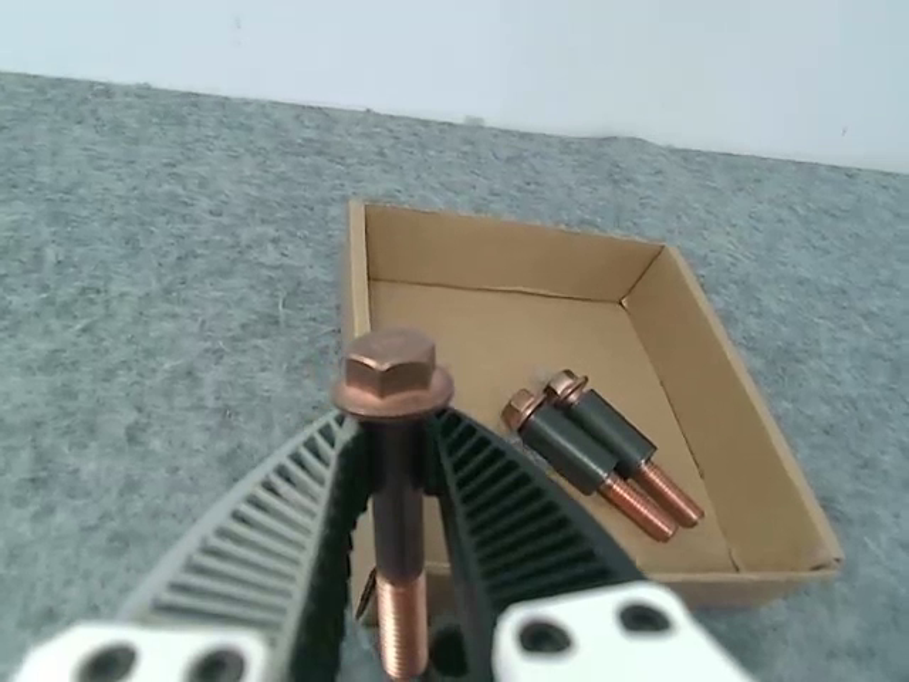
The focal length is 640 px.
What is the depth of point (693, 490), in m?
0.237
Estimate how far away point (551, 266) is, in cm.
28.1
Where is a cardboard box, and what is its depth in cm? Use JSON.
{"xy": [519, 301], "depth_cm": 27.9}
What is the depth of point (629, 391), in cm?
26.4
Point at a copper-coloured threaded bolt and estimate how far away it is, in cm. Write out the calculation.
Position in the image: (648, 517)
Edges: (603, 480), (671, 536)
Span in pixels = √((671 − 603)² + (536 − 480)²) = 88 px
Actual span ≈ 2.8 cm
Depth = focal length × actual span ÷ span in pixels = 640 × 2.8 ÷ 88 = 20.4 cm
